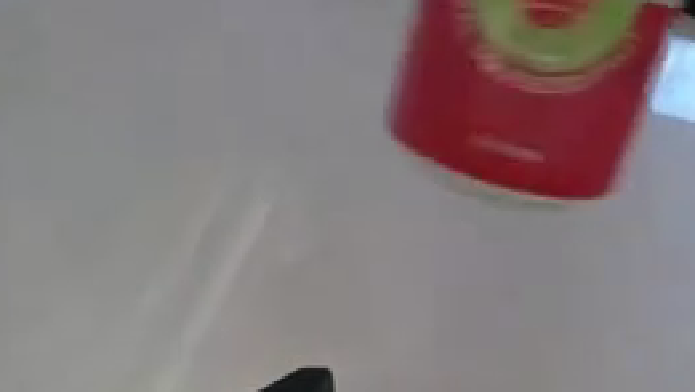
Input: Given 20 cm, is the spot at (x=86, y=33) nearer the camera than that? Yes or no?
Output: no
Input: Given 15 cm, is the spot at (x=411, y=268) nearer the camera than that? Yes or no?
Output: no
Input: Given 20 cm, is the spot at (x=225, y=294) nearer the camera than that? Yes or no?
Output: no
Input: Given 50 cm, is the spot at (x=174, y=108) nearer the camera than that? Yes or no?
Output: yes
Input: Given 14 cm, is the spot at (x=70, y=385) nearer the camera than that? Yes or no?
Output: no
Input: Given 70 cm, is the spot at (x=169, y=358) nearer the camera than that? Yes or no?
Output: yes
